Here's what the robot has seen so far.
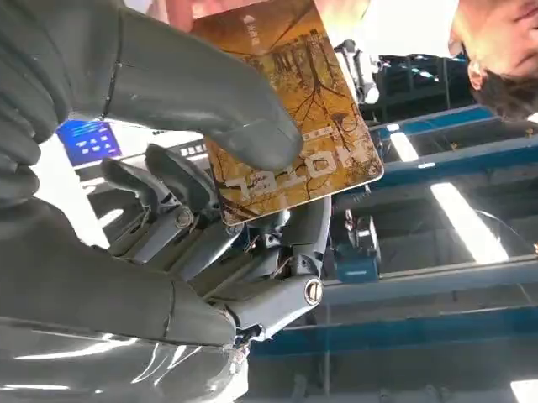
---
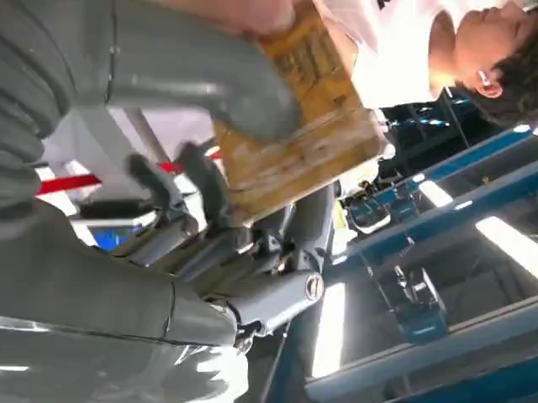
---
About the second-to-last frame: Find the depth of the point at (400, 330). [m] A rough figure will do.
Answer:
2.1m.
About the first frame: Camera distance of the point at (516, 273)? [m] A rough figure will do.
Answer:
2.1m.
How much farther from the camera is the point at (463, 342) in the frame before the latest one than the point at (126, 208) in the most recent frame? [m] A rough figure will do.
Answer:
0.8m.
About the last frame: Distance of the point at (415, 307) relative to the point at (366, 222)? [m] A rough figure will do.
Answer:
0.6m.
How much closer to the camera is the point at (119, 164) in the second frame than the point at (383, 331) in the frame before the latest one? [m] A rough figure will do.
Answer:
0.8m.
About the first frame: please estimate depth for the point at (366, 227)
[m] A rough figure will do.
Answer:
2.2m.
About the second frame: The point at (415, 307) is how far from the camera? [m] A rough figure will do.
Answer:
2.1m.
